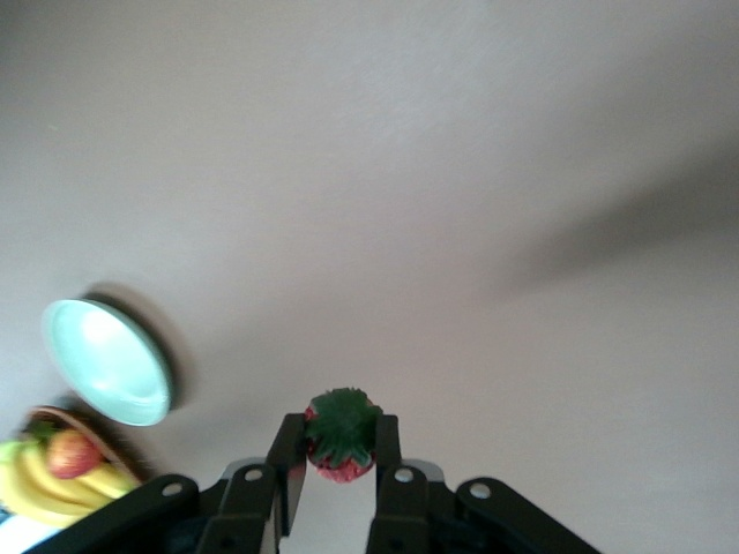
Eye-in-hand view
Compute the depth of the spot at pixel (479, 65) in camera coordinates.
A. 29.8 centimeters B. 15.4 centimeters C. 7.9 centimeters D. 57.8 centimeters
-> A
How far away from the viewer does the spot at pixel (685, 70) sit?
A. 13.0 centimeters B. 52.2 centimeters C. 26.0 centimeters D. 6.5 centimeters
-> C
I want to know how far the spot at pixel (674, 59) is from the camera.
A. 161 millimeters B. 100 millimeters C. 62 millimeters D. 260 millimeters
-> D
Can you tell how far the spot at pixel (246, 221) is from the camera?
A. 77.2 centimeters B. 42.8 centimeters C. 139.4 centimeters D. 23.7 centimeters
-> B
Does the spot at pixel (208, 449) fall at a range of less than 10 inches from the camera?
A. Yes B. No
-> B
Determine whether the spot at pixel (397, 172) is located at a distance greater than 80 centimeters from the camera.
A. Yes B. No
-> B
